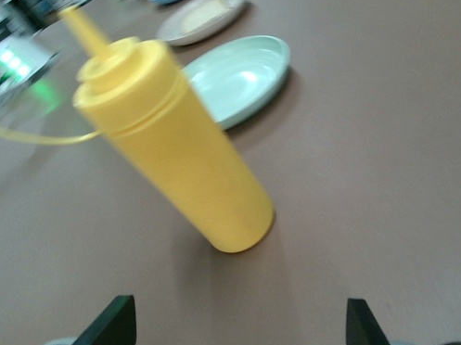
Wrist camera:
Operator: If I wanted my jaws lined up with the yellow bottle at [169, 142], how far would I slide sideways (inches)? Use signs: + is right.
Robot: -1.9
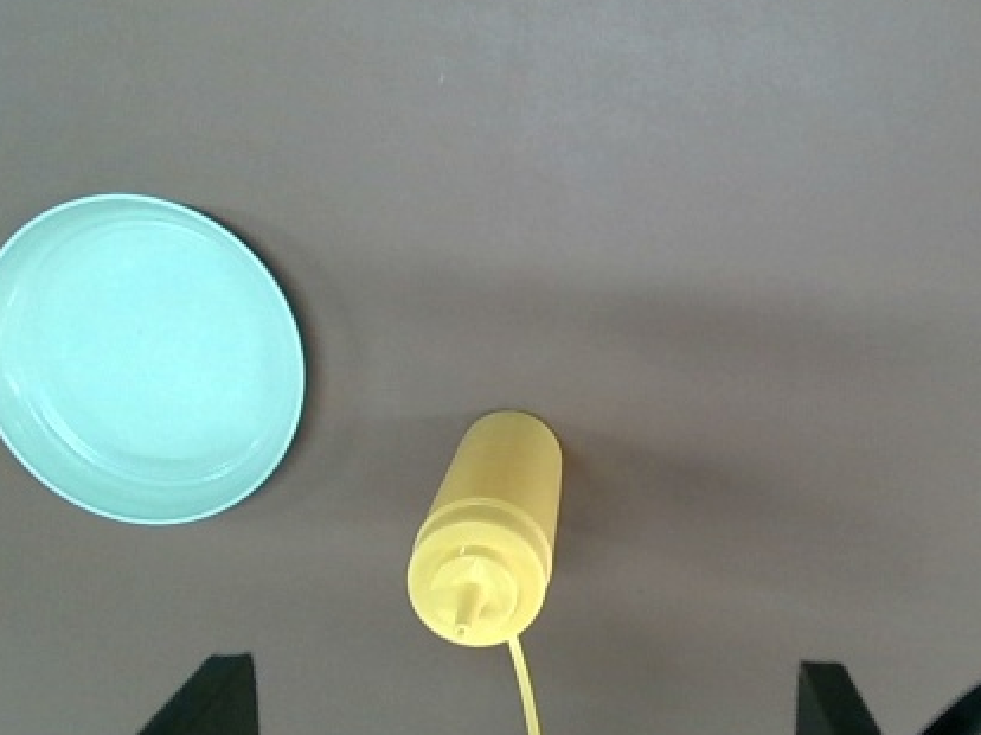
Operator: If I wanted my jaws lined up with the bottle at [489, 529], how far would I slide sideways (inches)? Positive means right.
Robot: -1.4
